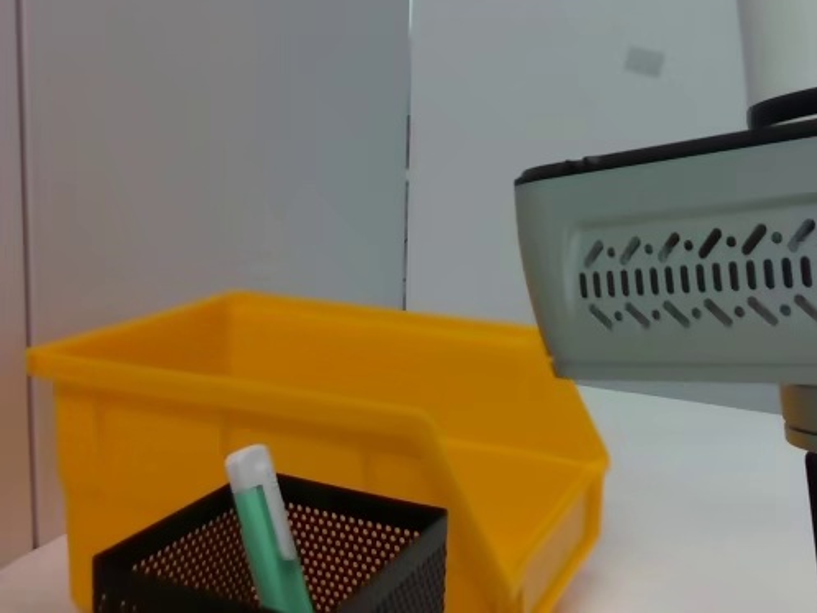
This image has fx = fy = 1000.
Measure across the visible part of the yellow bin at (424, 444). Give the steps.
Actual size: about 24.4 cm
Edges: (59, 452), (605, 454)
Size in the image = sqrt((605 - 59)^2 + (454 - 452)^2) = 546 px
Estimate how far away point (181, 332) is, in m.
0.504
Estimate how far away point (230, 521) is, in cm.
31.9
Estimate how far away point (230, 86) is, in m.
0.631
